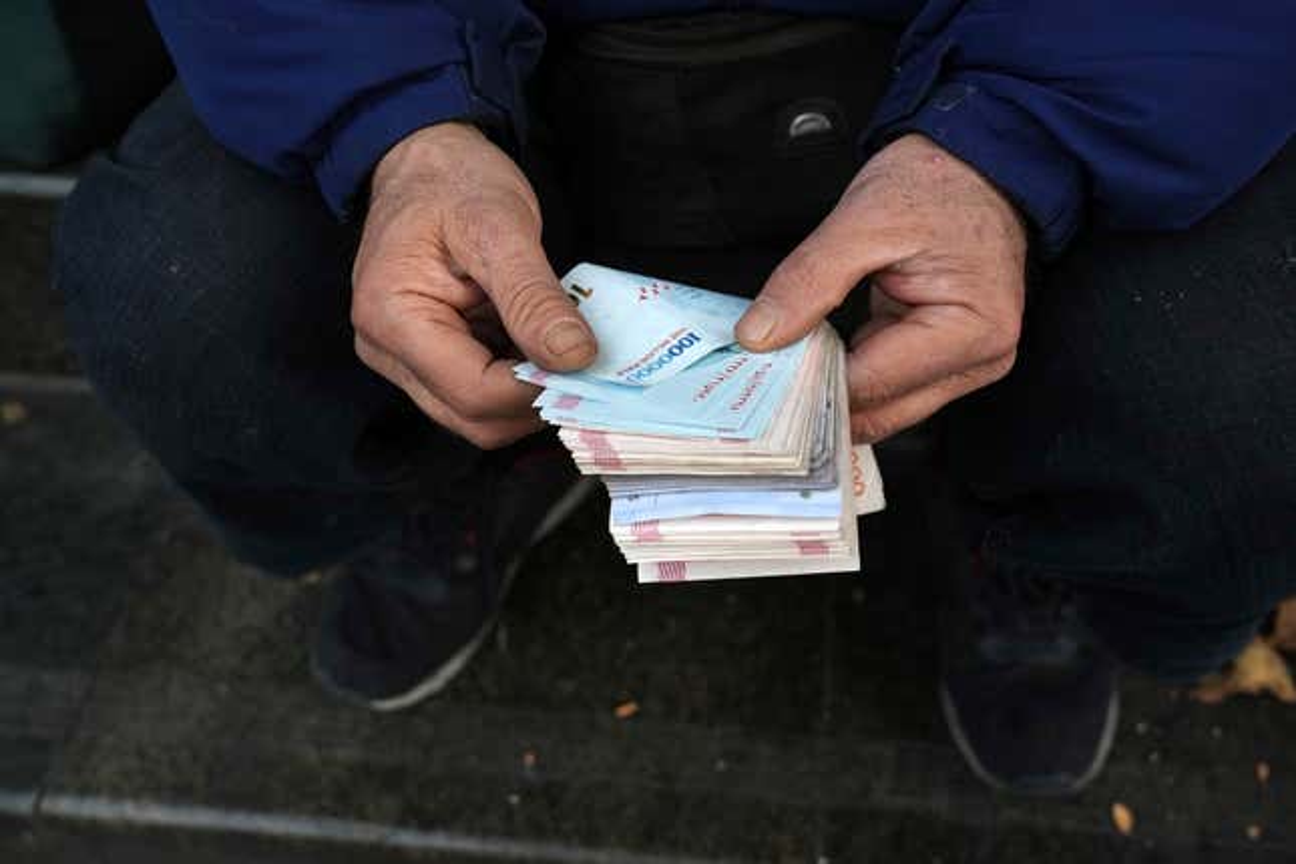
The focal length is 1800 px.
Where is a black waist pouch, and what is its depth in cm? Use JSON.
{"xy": [712, 125], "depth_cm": 98.6}
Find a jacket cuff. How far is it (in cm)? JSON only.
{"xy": [1001, 155], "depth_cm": 87.4}
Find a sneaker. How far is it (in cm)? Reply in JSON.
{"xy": [441, 579], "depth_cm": 120.5}
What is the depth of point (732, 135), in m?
0.989
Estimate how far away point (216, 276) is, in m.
0.945
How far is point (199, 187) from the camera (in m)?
0.964
